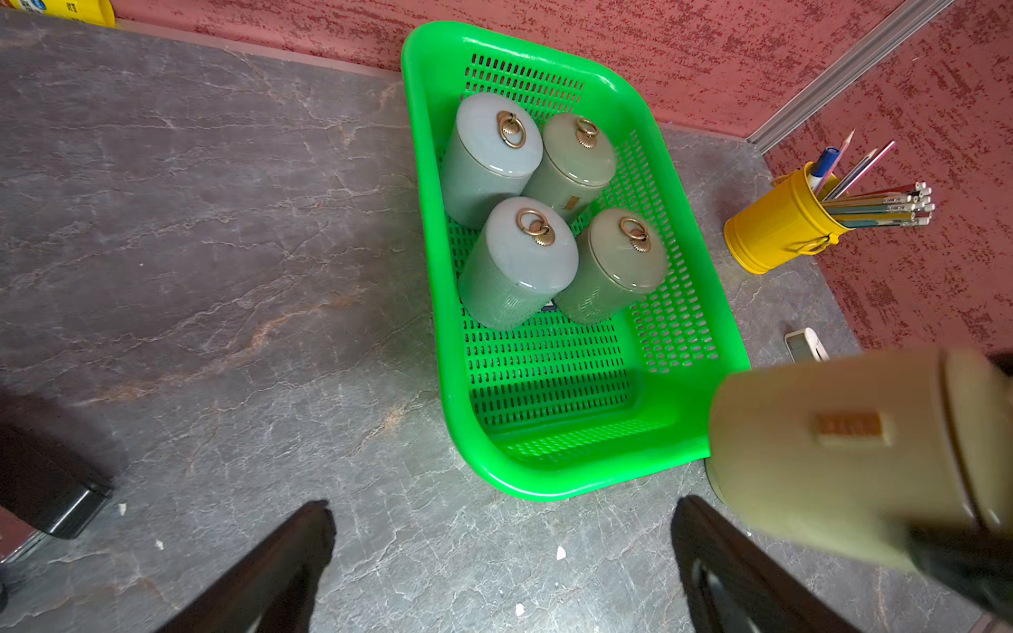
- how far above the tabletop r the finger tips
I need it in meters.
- around 0.196 m
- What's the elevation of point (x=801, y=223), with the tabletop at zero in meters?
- around 0.089 m
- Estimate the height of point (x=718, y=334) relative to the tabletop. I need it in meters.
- around 0.091 m
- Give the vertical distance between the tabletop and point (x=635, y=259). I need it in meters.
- around 0.096 m
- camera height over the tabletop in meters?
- around 0.297 m
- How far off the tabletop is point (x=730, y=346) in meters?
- around 0.095 m
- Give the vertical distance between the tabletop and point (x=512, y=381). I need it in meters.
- around 0.000 m
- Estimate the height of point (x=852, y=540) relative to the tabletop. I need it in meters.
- around 0.200 m
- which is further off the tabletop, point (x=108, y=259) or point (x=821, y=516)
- point (x=821, y=516)
